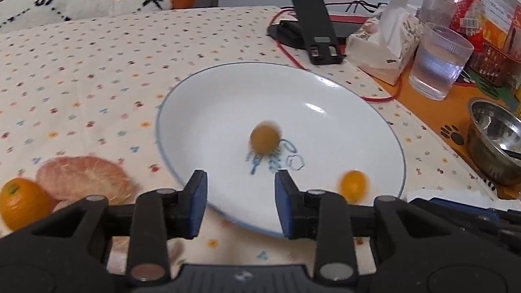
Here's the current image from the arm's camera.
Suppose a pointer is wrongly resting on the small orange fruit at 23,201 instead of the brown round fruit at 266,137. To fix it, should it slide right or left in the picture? right
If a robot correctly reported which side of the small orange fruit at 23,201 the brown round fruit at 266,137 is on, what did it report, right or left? right
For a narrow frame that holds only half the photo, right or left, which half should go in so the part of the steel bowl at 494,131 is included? right
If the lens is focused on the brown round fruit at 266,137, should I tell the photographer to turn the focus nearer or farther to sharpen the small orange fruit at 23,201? nearer
